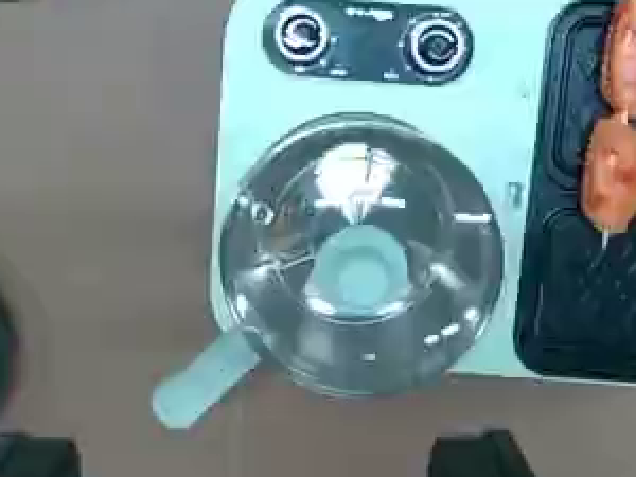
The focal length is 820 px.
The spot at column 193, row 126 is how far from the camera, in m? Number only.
0.590

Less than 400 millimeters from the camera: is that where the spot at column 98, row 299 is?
No

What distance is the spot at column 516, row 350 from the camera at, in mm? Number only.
562

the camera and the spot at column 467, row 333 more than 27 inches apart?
No

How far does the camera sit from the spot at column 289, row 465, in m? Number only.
0.640

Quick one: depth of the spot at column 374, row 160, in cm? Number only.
46.1

